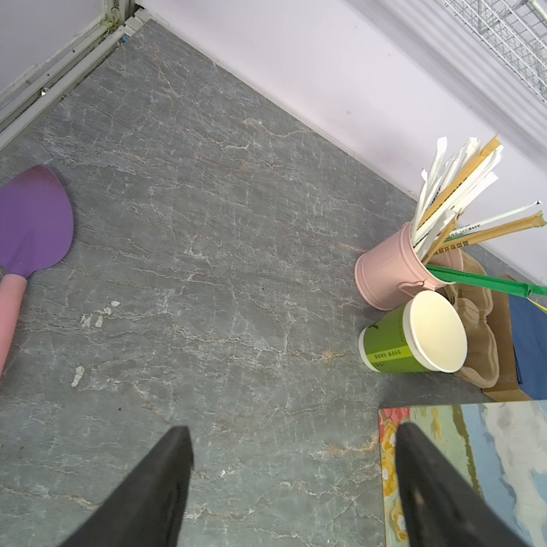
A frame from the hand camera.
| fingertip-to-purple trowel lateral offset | 25.0 centimeters left |
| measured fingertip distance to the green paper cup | 27.7 centimeters |
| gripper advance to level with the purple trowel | 22.5 centimeters |
